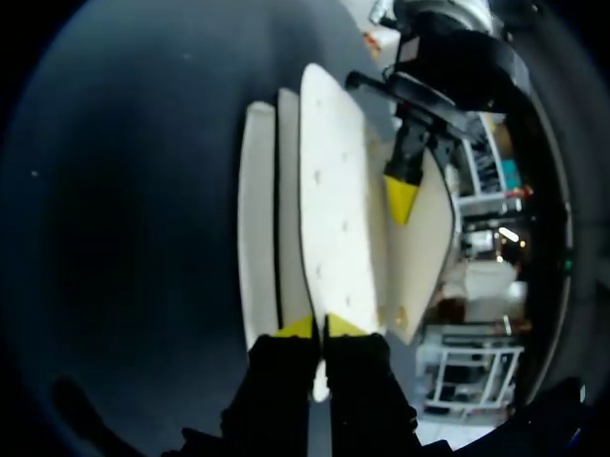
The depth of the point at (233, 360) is 11.4 cm.
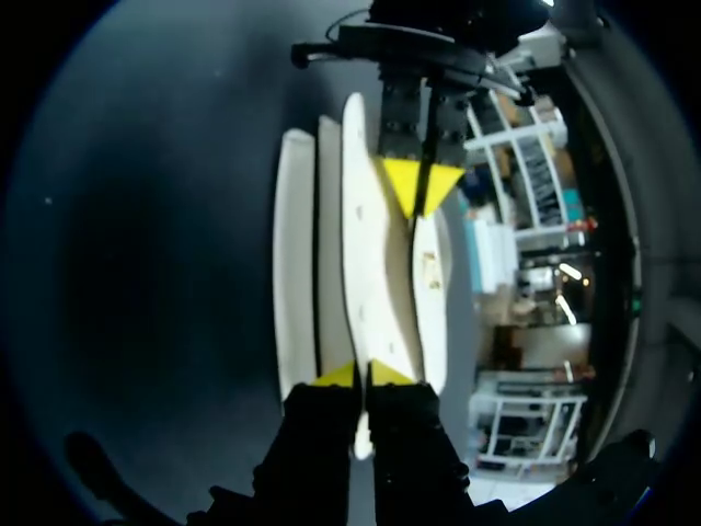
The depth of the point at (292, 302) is 13.1 cm.
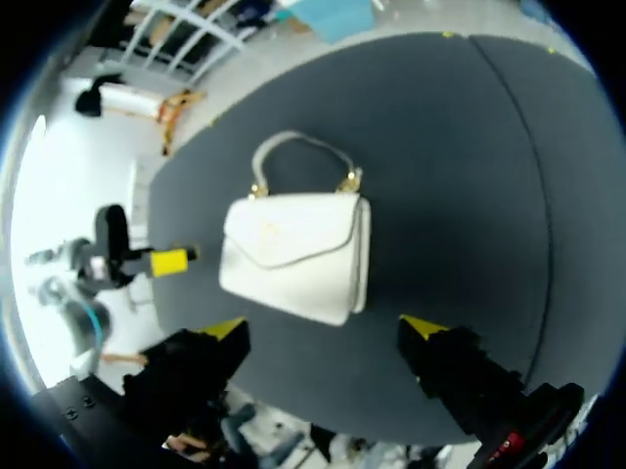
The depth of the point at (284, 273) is 22.6 cm.
